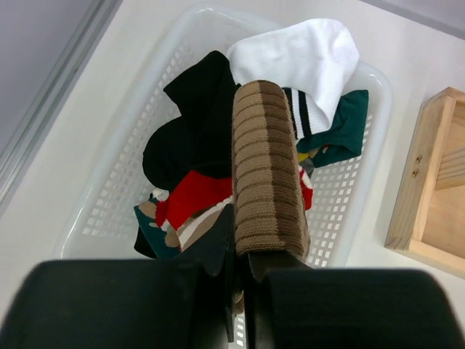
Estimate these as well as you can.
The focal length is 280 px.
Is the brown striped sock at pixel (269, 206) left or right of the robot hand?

right

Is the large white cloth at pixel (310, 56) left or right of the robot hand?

right

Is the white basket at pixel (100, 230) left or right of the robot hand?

left

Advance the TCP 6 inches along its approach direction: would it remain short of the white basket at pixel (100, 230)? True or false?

false

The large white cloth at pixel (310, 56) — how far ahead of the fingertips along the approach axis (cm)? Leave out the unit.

22.9

